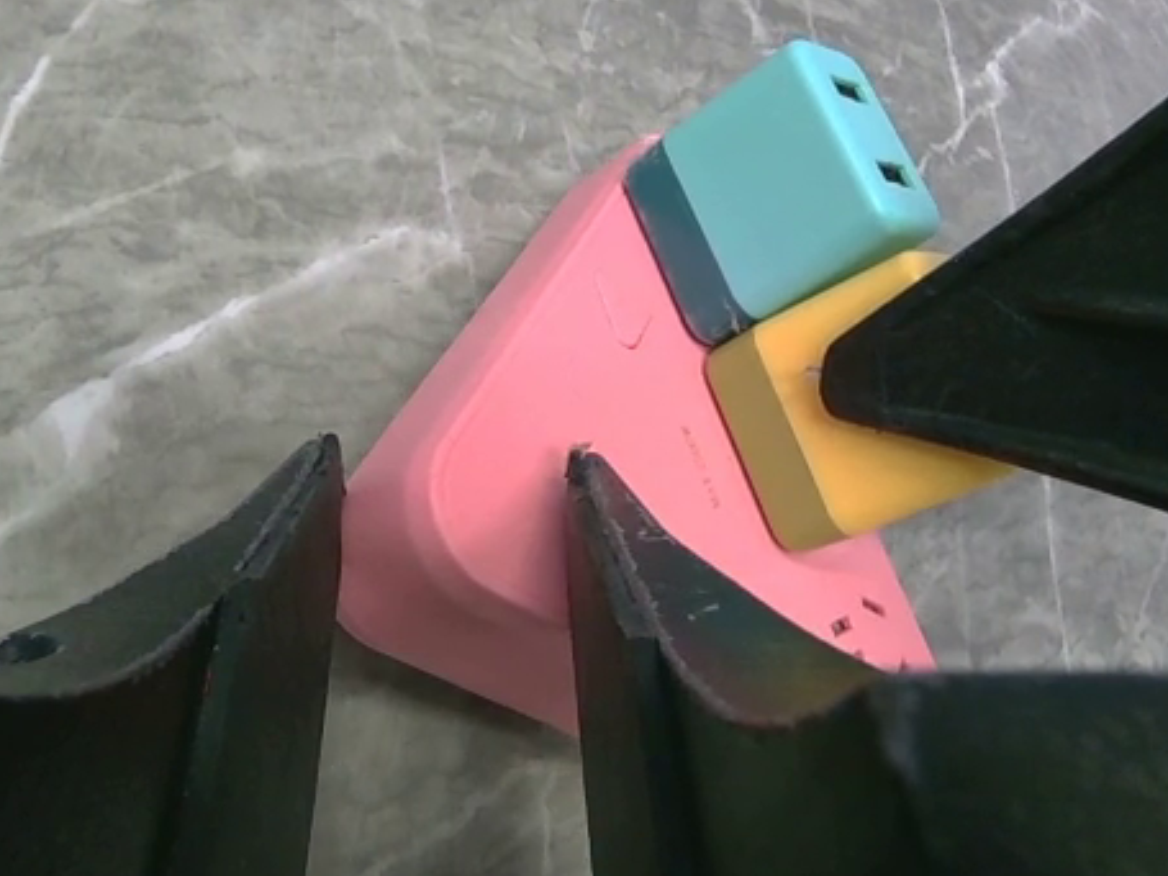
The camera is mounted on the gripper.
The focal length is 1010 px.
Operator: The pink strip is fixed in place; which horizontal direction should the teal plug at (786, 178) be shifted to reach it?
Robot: left
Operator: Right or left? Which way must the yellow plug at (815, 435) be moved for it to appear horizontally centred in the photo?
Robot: left
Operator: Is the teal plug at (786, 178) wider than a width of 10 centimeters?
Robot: no
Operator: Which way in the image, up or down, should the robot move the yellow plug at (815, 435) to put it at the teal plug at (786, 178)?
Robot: up
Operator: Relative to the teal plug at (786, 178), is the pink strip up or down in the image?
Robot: down
